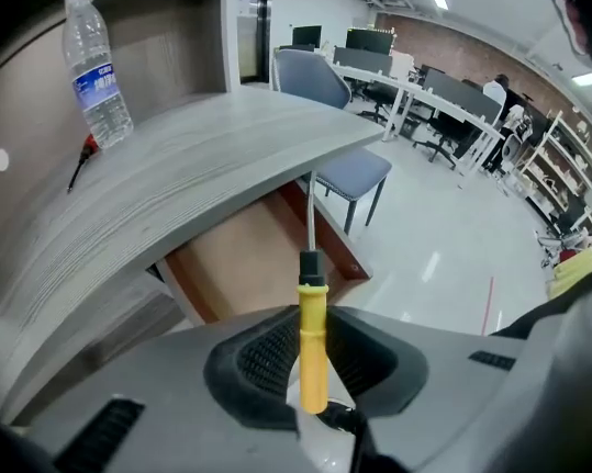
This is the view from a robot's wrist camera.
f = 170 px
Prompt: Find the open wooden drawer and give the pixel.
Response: x=248, y=260

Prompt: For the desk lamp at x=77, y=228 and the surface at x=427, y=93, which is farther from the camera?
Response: Not in frame.

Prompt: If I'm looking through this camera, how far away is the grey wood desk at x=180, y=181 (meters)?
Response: 0.102 m.

